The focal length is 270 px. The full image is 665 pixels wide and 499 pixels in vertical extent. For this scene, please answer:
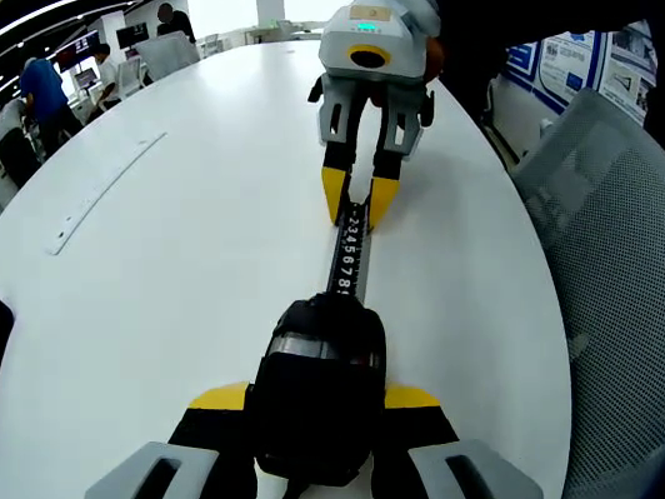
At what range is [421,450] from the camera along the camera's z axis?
5.7cm

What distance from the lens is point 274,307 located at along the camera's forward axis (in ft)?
0.597

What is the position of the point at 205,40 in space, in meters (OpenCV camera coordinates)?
(-2.425, -4.115, 3.543)

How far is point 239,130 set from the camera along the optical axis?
1.191 feet

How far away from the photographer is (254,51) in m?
1.025

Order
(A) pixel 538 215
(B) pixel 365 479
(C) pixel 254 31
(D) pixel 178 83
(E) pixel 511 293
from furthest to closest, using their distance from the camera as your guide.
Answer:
(C) pixel 254 31, (D) pixel 178 83, (A) pixel 538 215, (E) pixel 511 293, (B) pixel 365 479

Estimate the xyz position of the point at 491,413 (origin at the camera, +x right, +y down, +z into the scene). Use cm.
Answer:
(10.9, 11.0, 13.1)

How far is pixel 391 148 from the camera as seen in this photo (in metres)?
0.198

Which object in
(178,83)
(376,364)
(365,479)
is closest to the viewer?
(376,364)

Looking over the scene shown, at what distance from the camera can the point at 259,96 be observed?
1.555 ft

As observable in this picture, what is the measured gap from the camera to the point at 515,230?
0.240 metres

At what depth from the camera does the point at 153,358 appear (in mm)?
148

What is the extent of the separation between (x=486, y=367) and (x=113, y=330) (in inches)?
11.51

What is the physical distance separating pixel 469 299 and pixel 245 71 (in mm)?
863

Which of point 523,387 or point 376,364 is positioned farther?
point 523,387

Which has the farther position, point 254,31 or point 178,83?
point 254,31

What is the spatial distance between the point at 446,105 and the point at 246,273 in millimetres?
541

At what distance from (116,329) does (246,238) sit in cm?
14.2

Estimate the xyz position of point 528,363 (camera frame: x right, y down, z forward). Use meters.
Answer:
(0.153, 0.087, 0.151)

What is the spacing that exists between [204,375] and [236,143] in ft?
0.999

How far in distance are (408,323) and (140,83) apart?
3.415m

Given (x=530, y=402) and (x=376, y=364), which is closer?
(x=376, y=364)

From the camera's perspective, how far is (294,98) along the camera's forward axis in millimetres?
458
